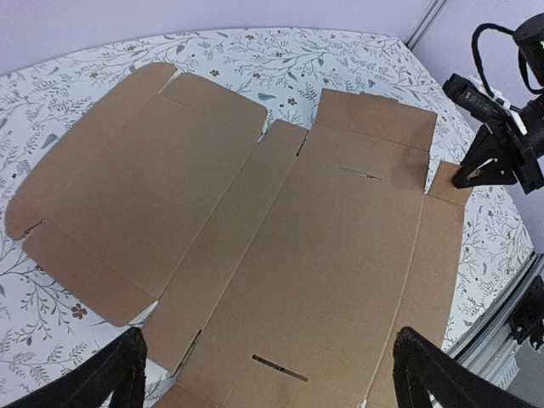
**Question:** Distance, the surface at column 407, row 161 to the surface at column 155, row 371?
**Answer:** Roughly 406 millimeters

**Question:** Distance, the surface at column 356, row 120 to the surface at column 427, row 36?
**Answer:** Roughly 592 millimeters

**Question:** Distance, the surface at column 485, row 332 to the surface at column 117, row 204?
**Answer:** Roughly 616 millimeters

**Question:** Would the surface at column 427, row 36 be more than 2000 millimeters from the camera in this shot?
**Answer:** No

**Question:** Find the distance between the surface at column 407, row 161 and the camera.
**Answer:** Roughly 367 millimeters

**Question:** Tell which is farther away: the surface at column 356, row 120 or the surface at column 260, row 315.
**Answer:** The surface at column 356, row 120

